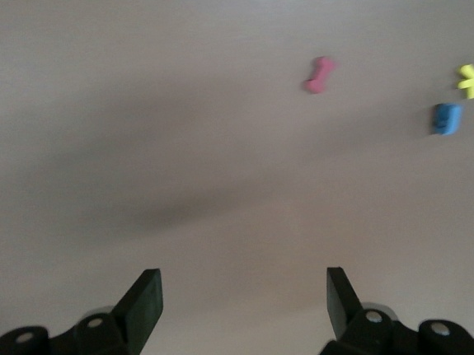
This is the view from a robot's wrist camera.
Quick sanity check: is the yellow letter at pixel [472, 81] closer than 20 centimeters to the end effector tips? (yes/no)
no
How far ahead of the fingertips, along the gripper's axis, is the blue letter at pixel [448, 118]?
17.6 centimeters
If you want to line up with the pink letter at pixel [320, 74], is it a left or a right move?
right
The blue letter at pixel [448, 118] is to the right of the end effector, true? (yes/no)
yes
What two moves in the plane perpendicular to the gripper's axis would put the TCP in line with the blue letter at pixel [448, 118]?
right by 20.3 centimeters / up by 8.2 centimeters
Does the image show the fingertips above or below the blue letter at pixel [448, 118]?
below
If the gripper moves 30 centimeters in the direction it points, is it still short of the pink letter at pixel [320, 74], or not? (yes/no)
no
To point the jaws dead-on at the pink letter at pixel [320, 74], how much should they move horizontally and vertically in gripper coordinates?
right by 6.4 centimeters / up by 12.3 centimeters
